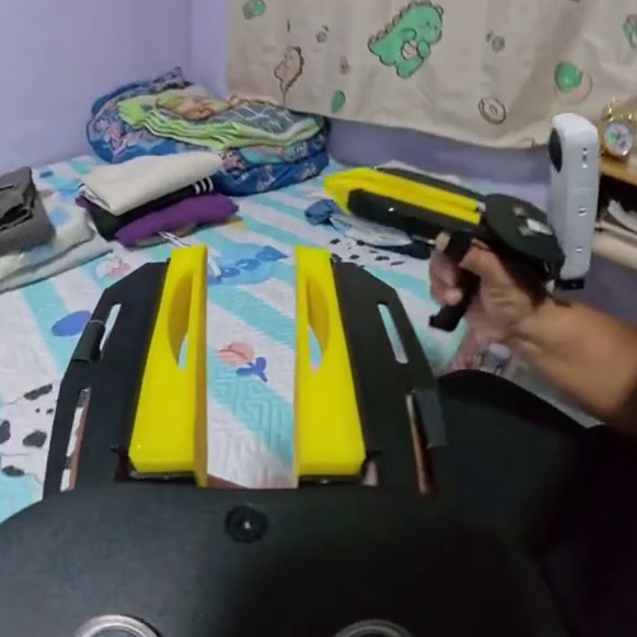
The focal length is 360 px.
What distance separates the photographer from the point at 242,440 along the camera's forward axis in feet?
1.262

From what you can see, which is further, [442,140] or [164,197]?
[442,140]

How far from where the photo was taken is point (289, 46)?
1079 mm

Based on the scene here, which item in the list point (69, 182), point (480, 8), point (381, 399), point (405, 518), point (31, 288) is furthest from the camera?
point (69, 182)

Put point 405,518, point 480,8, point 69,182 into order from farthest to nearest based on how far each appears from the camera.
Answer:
point 69,182 → point 480,8 → point 405,518

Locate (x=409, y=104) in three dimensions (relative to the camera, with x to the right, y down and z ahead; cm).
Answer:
(30.6, -64.2, 96.8)

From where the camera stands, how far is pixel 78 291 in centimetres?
55.5

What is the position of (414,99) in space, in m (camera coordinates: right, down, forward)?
(0.321, -0.650, 0.952)

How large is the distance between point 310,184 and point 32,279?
92.9 centimetres

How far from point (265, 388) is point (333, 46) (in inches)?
44.80

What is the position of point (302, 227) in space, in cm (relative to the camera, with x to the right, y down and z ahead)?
(-3.8, -23.2, 90.0)

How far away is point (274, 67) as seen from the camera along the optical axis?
1.178 meters

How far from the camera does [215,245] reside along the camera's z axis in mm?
781

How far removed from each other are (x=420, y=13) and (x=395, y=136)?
0.422 metres

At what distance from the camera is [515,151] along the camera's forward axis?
935mm

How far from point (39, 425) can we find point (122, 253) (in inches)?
17.71

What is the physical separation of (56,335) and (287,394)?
0.370 meters

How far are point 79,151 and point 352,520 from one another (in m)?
1.819

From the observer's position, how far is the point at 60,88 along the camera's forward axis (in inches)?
41.11

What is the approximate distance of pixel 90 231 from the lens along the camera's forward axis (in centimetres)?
65.2

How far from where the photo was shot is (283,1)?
981mm

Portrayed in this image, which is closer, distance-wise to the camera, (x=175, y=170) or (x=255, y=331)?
(x=255, y=331)

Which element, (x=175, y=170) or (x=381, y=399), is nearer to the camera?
(x=381, y=399)
